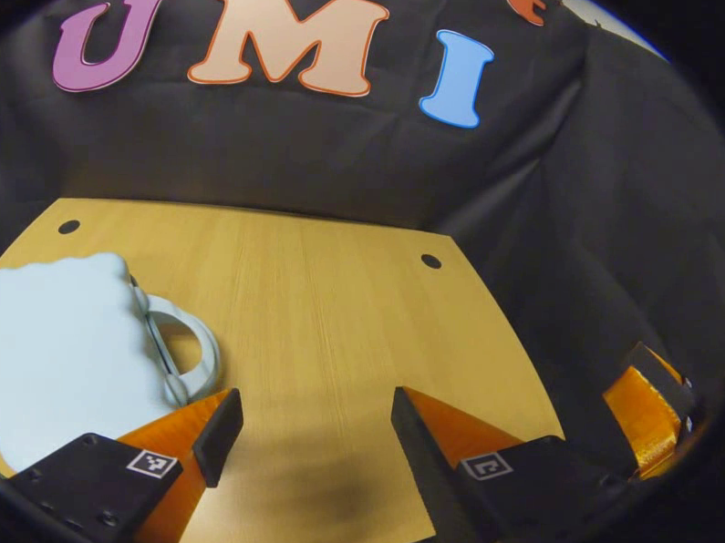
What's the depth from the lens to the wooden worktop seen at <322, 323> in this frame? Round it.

Approximately 47 cm.

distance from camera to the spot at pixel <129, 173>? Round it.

I'd say 48 cm.

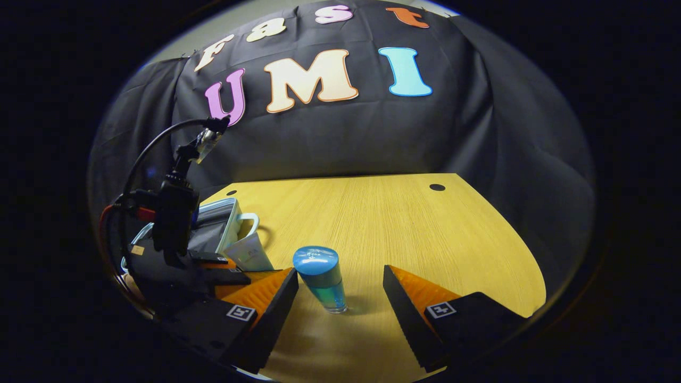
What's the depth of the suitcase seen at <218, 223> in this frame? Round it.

Approximately 42 cm.

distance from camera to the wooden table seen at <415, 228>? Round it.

I'd say 35 cm.

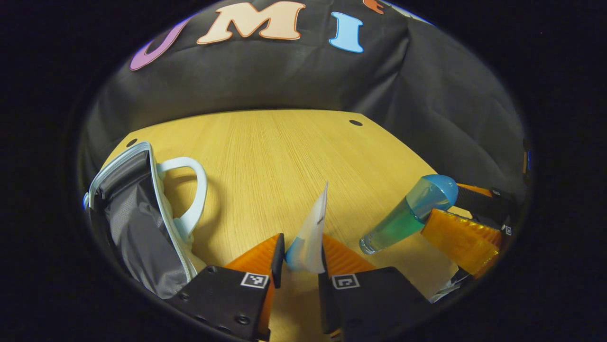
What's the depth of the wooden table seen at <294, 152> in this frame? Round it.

Approximately 31 cm.

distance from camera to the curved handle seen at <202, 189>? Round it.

I'd say 15 cm.

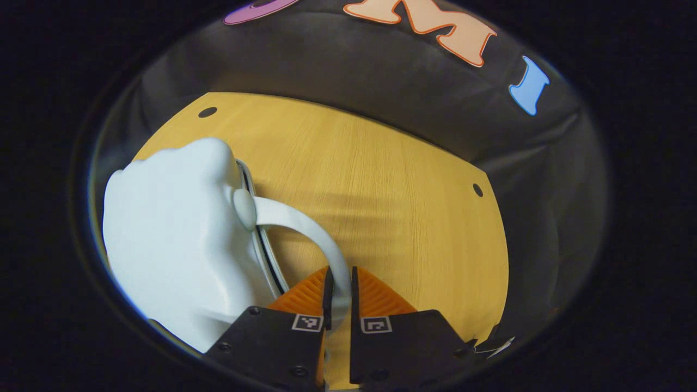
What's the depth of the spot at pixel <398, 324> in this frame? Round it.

Approximately 6 cm.

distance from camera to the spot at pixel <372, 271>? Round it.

I'd say 26 cm.

